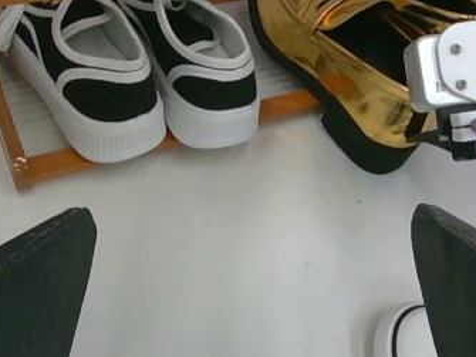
Query: Scanning this photo from top to bottom, which of the ribbed white sole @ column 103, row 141 or the sneaker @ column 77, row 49 do you reach last?
Result: the ribbed white sole
Query: Which side of the ribbed white sole, left or right in the camera view, faces away from the loafer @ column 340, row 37?
Result: left
Query: If the ribbed white sole is dragged toward the loafer, which side of the ribbed white sole leads, right or left?
Result: right
Query: Which side should I shove the sneaker from, left or right, so it slides out of the frame across the closer side edge?
Result: right
Query: Turn the image a quarter turn counterclockwise. Which of the loafer or the ribbed white sole would then be further left?
Result: the loafer
